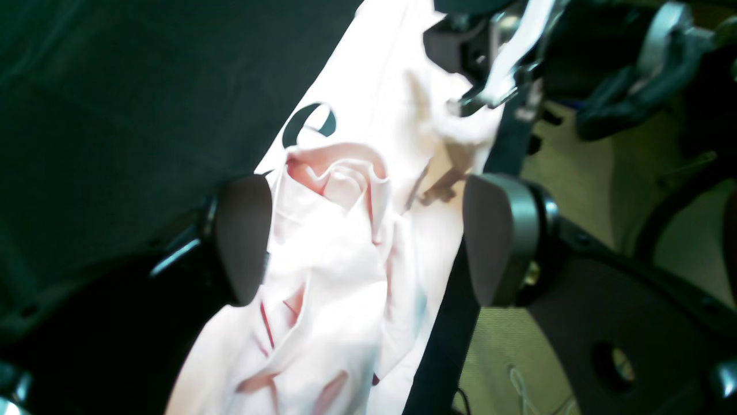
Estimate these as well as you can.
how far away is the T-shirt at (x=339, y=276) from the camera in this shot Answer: Depth: 0.216 metres.
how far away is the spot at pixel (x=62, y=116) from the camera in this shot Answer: Depth: 0.189 metres.
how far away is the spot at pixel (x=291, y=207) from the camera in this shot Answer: Depth: 0.216 metres.
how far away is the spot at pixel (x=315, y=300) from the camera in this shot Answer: Depth: 0.212 metres.
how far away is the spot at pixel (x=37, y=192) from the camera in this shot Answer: Depth: 0.181 metres.
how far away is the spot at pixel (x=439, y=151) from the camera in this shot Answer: Depth: 0.250 metres.
